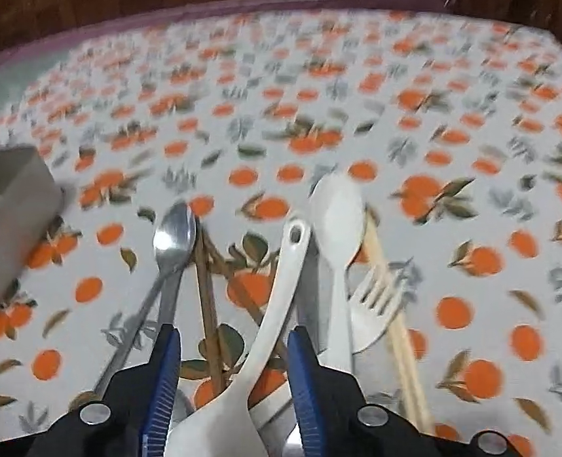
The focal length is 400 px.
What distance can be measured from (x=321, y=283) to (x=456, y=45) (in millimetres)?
408

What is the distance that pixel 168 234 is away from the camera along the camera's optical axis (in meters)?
0.24

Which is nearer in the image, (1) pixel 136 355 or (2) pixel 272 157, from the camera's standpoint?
(1) pixel 136 355

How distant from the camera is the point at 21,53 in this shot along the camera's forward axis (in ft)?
4.19

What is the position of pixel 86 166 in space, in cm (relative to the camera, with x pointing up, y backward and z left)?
(5.9, -34.1, 17.9)

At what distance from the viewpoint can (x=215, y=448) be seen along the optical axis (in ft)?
0.46

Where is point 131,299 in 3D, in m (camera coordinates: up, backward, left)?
(-0.043, -0.230, 0.090)

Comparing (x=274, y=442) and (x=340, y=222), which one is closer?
(x=274, y=442)

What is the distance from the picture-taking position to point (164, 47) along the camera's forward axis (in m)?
0.55

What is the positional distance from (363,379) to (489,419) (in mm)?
67

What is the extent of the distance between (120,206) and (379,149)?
206 mm

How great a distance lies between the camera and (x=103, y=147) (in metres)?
0.36

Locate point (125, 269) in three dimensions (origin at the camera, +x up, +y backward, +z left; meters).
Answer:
(-0.027, -0.246, 0.100)

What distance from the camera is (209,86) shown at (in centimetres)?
42.2

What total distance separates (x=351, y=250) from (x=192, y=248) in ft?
0.31

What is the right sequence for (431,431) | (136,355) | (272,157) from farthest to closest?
(272,157)
(136,355)
(431,431)

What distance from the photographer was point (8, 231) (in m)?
0.24

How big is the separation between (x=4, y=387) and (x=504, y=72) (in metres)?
0.55

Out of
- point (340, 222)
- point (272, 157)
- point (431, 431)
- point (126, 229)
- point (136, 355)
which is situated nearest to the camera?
point (431, 431)

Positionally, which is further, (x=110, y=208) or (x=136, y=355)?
(x=110, y=208)

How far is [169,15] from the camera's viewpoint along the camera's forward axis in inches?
44.40

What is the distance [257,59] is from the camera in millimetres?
461

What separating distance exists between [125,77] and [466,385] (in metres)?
0.52
